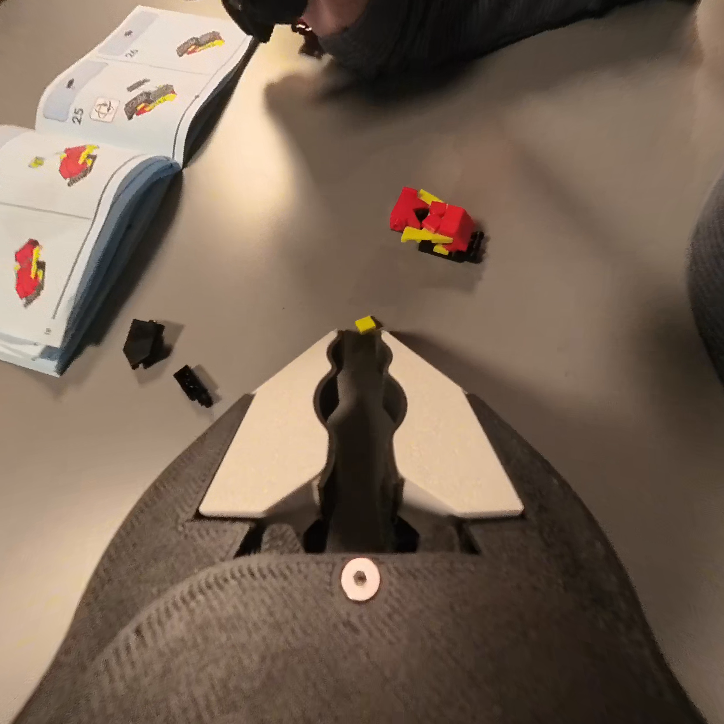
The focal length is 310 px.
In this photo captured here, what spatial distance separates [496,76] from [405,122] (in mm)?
72

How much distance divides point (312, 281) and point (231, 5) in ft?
0.539

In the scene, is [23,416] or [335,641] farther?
[23,416]

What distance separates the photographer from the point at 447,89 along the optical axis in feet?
0.673

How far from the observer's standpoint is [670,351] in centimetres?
14.9

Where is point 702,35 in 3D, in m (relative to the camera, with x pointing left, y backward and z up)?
(-0.230, -0.213, 0.221)

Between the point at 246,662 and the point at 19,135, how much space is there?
0.278 meters

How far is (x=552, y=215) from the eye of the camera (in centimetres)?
17.4

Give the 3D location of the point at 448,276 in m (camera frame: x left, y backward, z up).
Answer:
(-0.046, -0.165, 0.045)

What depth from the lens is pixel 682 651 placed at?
0.375 ft

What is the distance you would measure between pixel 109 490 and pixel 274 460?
114 millimetres

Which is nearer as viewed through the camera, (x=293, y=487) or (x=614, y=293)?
(x=293, y=487)

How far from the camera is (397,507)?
75 millimetres

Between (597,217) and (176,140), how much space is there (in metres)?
0.246

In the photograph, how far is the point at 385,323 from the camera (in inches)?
6.22

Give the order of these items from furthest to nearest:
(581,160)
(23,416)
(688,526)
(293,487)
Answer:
(581,160)
(23,416)
(688,526)
(293,487)

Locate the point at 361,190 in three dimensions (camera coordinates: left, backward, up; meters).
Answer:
(0.000, -0.183, 0.099)

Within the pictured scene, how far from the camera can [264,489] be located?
0.068m

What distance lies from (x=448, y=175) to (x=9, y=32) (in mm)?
338

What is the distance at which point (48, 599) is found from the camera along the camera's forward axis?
0.409 ft

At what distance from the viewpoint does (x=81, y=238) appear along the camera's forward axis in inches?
6.04

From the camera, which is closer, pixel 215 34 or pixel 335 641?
pixel 335 641

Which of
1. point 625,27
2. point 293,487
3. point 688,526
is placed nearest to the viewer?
point 293,487
